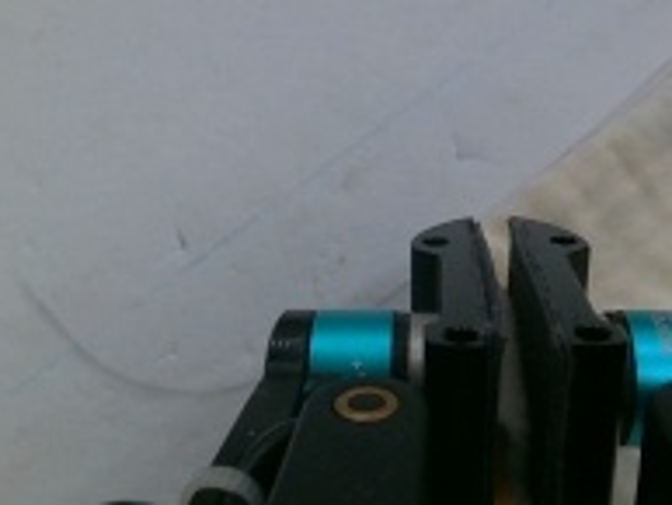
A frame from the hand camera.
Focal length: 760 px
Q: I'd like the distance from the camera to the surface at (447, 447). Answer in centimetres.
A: The camera is separated from the surface at (447, 447) by 7.6 cm.
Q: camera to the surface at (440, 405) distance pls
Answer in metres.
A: Measured from the camera, the surface at (440, 405) is 0.075 m away.
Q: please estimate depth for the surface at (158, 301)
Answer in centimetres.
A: In this image, the depth of the surface at (158, 301) is roughly 12.0 cm.
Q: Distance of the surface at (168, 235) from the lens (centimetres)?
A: The surface at (168, 235) is at a depth of 12.5 cm.
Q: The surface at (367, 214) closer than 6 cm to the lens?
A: no
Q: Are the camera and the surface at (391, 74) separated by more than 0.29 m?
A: no
